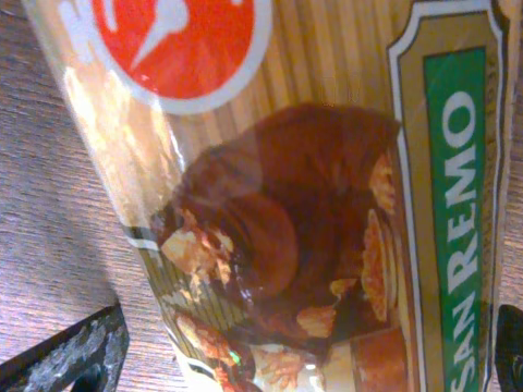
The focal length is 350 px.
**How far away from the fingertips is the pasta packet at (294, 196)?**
0.061 m

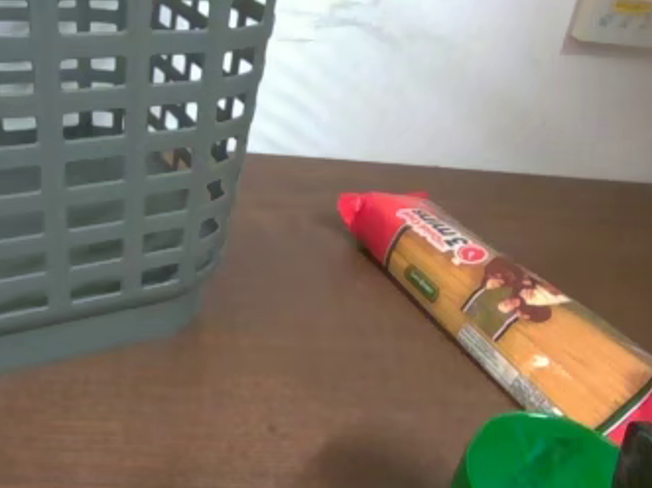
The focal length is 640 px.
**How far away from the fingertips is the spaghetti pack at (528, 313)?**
0.312 m

